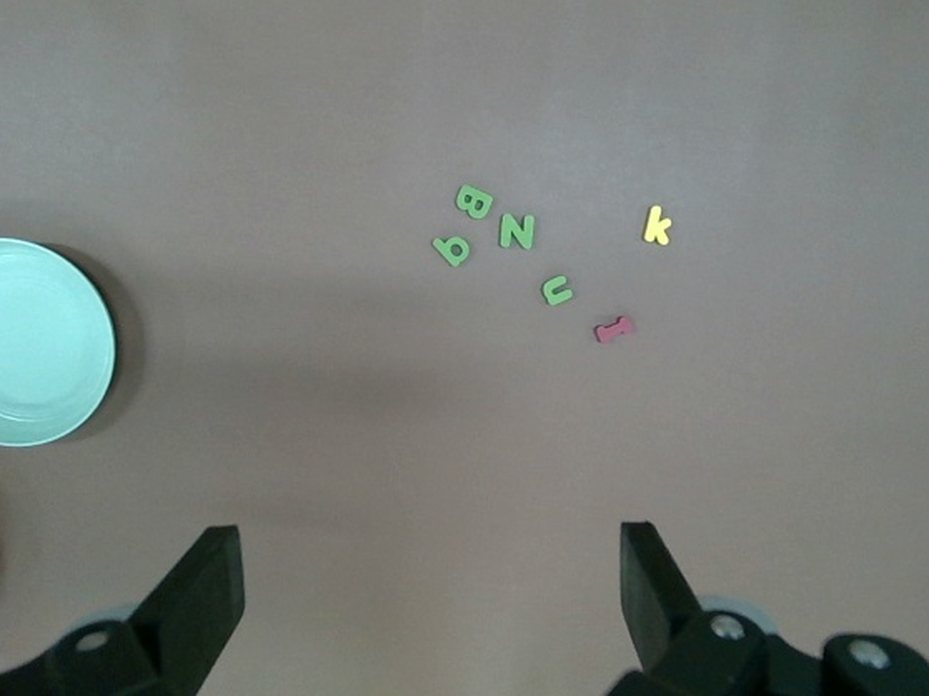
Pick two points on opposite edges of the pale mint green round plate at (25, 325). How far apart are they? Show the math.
Real size ≈ 19.5 cm
Opposite edges: (26, 242), (26, 445)
Apparent size = 445 - 242 = 203 px
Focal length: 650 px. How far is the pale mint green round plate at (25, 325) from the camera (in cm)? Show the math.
Distance from the camera = focal length * real size / apparent size = 650 * 19.5 / 203 = 62.4 cm
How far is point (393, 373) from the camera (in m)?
0.624
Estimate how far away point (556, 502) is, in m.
0.637
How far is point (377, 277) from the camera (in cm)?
61.3
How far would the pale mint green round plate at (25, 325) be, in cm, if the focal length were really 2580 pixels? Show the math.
Distance from the camera = focal length * real size / apparent size = 2580 * 19.5 / 203 = 247.8 cm
